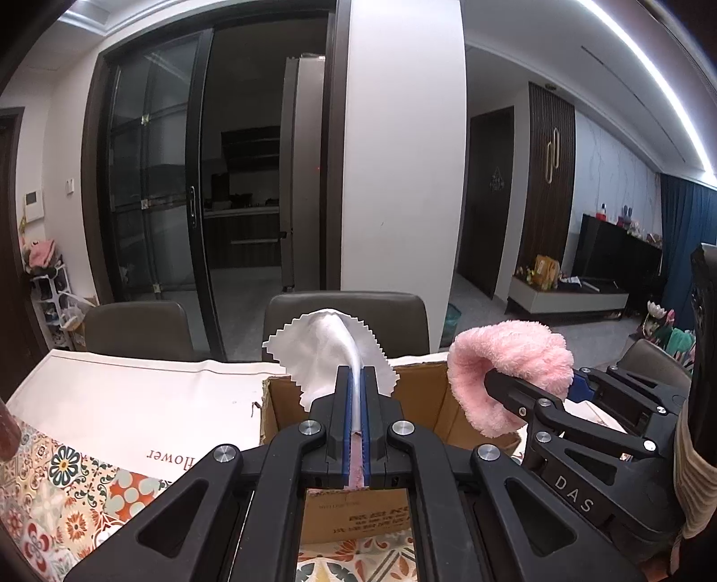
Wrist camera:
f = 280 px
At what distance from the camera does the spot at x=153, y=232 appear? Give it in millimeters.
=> 1217 millimeters
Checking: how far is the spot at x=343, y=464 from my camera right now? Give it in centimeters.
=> 6.8 centimeters
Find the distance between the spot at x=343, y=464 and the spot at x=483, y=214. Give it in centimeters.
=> 336.4 centimeters
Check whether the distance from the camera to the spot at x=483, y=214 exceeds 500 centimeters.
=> no
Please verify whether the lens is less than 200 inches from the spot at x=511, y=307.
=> yes
